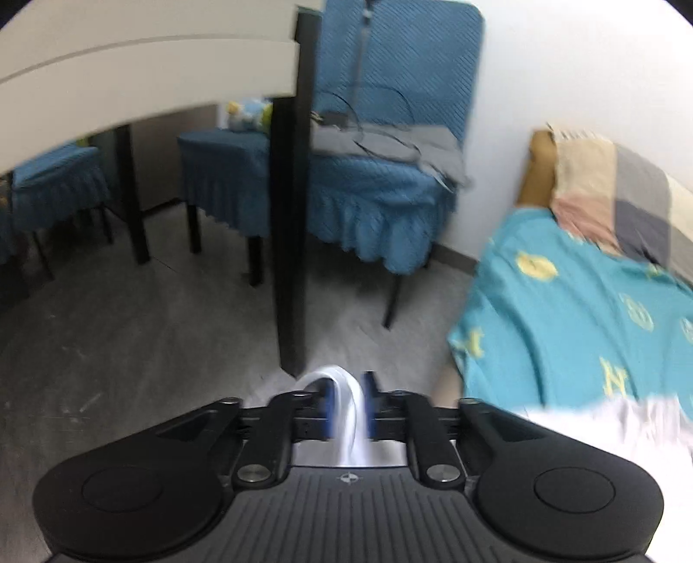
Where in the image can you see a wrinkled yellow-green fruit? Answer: Not found
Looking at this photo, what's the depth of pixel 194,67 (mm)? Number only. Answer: 216
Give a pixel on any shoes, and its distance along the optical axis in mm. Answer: Not found
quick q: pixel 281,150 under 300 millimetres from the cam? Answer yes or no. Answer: No
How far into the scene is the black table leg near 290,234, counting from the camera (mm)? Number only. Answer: 492
